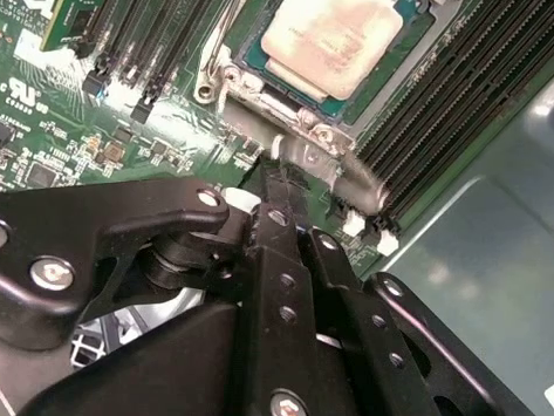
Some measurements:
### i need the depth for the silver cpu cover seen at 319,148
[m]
About 0.206 m.

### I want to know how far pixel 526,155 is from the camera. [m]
About 0.197 m.

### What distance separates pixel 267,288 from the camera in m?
The camera is 0.087 m from pixel 267,288.

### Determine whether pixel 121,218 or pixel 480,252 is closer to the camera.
Pixel 121,218, it seems.

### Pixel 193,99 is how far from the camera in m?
Maybe 0.193 m.

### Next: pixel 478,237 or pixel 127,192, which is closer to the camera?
The nearer one is pixel 127,192.

